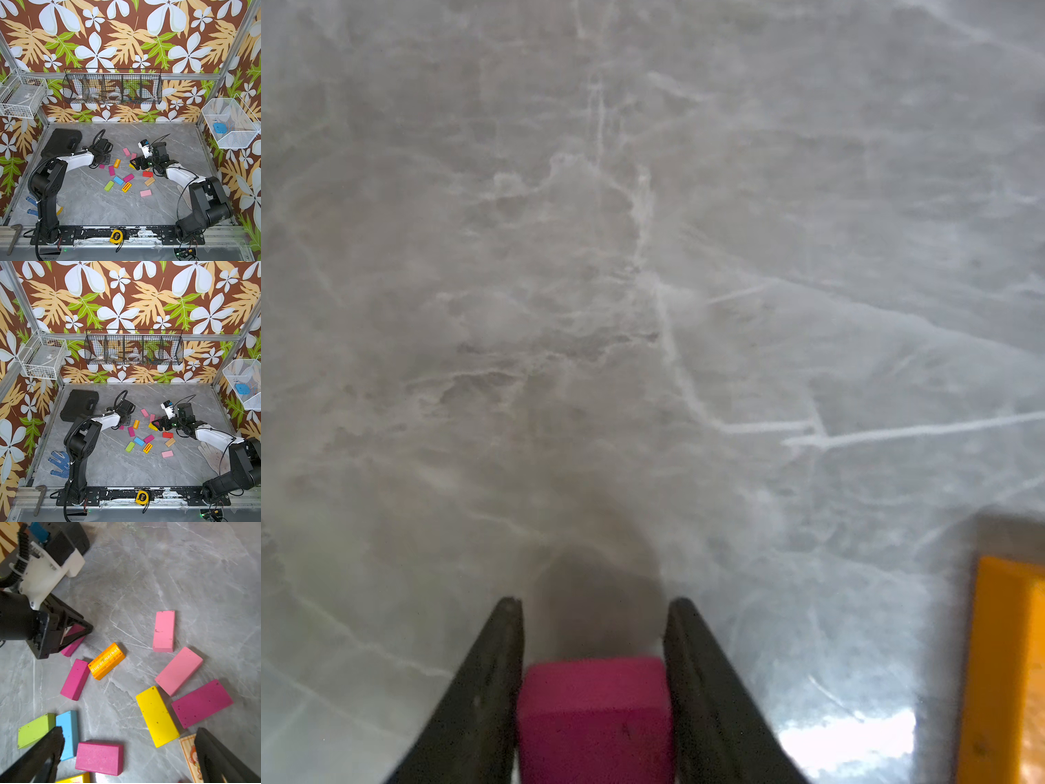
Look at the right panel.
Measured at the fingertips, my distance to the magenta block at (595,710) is 1.5 cm.
